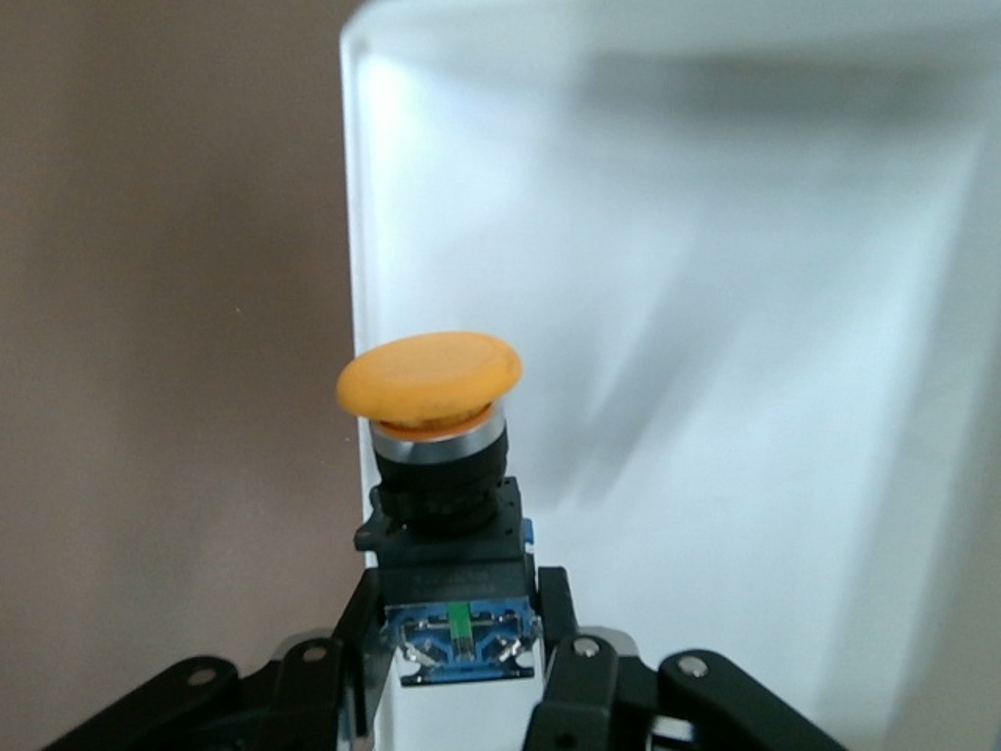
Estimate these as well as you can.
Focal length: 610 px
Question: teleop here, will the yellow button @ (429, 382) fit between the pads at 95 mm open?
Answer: Yes.

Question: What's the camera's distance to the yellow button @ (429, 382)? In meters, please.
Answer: 0.124 m or so.

